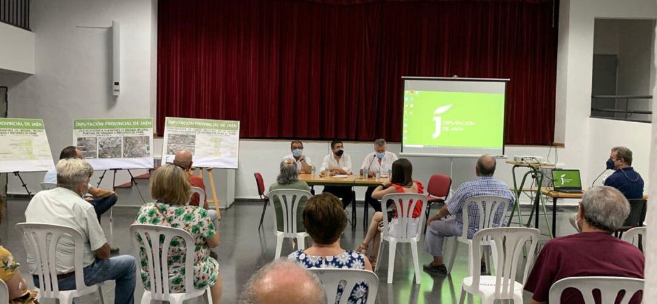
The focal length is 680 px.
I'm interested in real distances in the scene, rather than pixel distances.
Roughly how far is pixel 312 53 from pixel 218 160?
2842mm

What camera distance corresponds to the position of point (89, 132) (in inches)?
346

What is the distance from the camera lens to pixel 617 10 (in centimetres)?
1032

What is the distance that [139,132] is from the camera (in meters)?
9.01

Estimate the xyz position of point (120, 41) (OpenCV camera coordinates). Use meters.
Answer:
(-3.16, -1.68, 10.38)

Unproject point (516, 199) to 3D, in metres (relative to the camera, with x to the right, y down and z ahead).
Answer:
(1.92, 0.49, 7.02)

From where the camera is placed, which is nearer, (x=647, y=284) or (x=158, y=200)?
(x=647, y=284)

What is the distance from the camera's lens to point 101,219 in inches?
348

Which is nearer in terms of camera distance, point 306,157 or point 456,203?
point 456,203

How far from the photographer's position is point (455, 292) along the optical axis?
18.2 ft

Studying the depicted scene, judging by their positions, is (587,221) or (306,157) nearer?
(587,221)

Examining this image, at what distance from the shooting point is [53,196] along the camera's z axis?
394cm

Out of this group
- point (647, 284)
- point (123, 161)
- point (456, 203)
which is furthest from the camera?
point (123, 161)

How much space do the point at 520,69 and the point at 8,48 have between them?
7697 millimetres

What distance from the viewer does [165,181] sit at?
3852 mm

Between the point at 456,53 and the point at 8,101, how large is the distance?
7024mm

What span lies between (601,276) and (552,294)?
219mm

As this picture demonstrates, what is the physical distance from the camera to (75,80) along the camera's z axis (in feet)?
34.4

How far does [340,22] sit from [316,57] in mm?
686

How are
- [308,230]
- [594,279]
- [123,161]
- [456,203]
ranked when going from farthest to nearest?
1. [123,161]
2. [456,203]
3. [308,230]
4. [594,279]

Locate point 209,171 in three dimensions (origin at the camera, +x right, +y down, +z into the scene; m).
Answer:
(-1.61, 0.27, 9.24)

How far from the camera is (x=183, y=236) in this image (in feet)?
12.3

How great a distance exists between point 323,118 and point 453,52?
2.36 m
